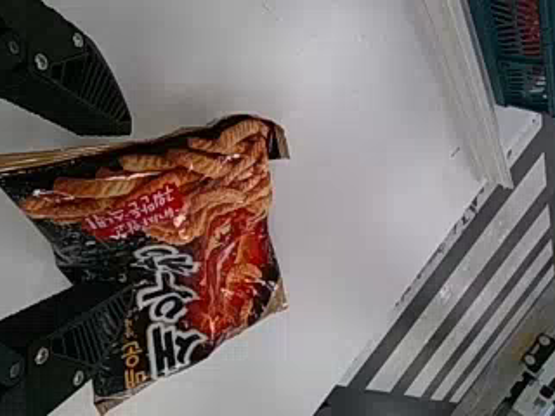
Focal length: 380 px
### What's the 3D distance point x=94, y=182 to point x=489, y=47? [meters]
0.425

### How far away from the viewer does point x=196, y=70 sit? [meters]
0.240

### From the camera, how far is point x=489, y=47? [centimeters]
40.9

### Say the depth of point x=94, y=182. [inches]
6.5

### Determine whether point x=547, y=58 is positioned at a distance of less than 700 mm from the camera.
yes

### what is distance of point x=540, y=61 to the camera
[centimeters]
39.4

